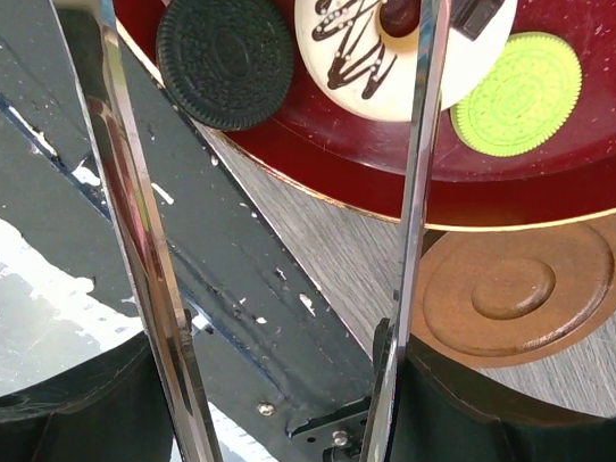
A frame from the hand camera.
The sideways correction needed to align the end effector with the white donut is 0.021m to the right.
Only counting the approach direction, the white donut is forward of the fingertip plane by 0.056m.
